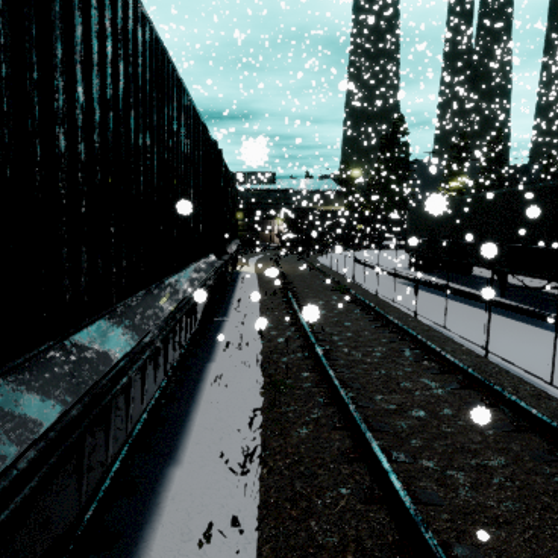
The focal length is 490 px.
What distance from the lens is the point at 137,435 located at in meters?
4.73

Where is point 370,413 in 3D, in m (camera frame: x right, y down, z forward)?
(1.13, 1.67, 6.02)

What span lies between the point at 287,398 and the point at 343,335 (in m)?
3.98

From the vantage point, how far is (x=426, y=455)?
4.94 metres

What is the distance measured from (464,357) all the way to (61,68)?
8.29m

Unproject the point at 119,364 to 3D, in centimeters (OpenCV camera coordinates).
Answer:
(-94, 50, 280)

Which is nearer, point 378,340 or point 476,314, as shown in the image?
point 378,340

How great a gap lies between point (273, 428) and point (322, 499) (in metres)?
1.62

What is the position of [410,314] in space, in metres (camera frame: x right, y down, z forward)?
(3.68, 1.03, 13.75)

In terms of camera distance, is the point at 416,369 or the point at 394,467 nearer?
the point at 394,467

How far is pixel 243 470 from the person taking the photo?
4.28 meters

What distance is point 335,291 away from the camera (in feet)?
56.4

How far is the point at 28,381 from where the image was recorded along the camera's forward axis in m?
1.92

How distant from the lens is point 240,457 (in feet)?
15.9

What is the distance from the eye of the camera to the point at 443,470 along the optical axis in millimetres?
4644

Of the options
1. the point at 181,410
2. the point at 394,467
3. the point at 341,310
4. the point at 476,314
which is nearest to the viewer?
the point at 394,467

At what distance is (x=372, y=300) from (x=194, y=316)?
9423mm

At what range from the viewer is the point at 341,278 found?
74.5ft

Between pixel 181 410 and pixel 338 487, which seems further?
pixel 181 410

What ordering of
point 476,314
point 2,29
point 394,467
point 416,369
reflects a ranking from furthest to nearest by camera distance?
point 476,314 > point 416,369 > point 394,467 > point 2,29

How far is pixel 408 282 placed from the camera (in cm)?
2522

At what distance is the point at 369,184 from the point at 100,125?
7130 centimetres

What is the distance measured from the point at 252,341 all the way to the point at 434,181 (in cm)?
7445
